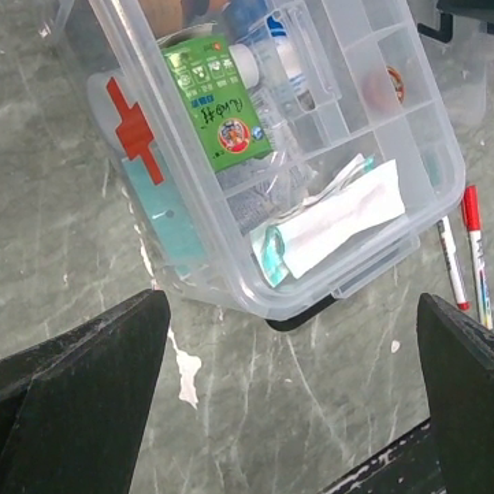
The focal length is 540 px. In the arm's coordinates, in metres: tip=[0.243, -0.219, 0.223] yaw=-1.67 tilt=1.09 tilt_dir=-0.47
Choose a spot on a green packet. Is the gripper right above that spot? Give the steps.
Green packet: at (199, 60)
Spot straight below the gripper: (121, 299)
Gap right in the image ≈ -0.003 m
Gap up in the image ≈ 0.102 m
Image right, in the arm's axes = (cos(yaw), sin(yaw)) = (cos(-1.67), sin(-1.67)) = (-0.099, -0.995)
Image up, in the arm's axes = (-sin(yaw), cos(yaw)) = (0.995, -0.099)
Move = gap right × image right + gap up × image up = -0.003 × (-0.099, -0.995) + 0.102 × (0.995, -0.099) = (0.102, -0.007) m
New position = tip + move = (0.243, -0.219) + (0.102, -0.007) = (0.345, -0.226) m
Length of the move = √(0.102² + (-0.007)²) = 0.102 m
Lined up (within 0.02 m)? 0.102 ≥ 0.02, so no
